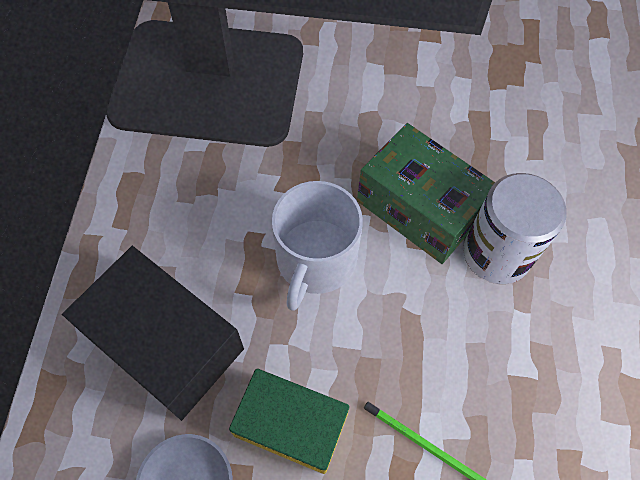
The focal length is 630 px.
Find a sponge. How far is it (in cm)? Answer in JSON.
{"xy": [289, 420], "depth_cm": 57.0}
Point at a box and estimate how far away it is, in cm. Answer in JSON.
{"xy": [423, 191], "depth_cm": 63.7}
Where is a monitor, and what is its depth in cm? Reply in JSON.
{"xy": [247, 71], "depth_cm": 77.6}
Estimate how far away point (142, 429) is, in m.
0.600
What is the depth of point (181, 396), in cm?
55.7
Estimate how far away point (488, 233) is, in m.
0.598
